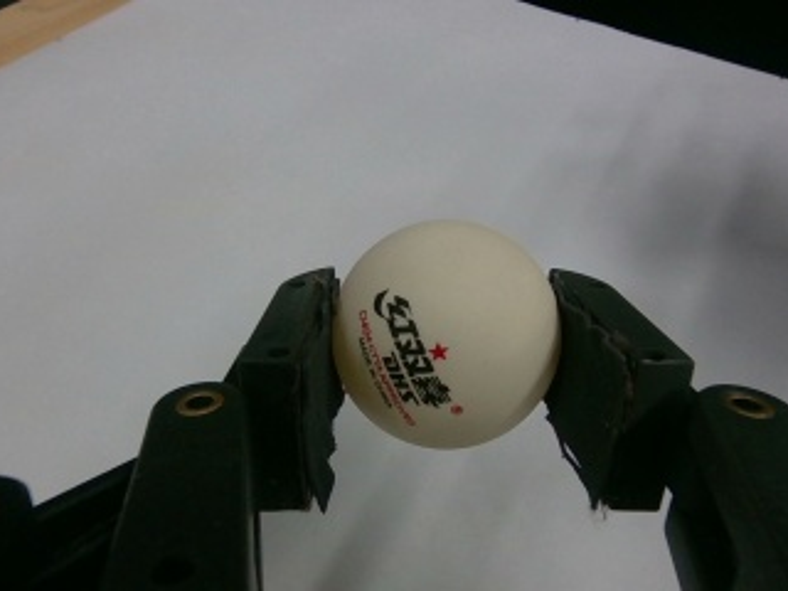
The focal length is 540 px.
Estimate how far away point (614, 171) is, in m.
0.262
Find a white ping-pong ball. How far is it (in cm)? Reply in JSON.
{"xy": [444, 333], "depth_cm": 7.0}
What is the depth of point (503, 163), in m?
0.261
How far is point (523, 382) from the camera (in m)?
0.072
